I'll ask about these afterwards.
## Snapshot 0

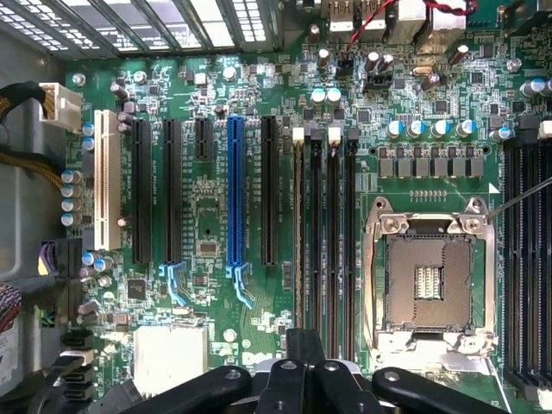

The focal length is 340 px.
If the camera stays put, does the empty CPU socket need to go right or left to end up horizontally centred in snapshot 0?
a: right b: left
b: left
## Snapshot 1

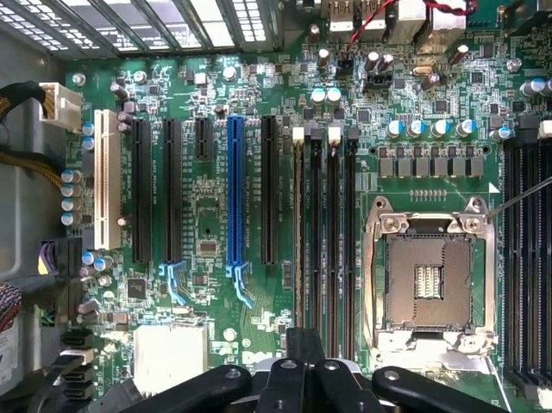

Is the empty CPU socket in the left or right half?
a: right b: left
a: right
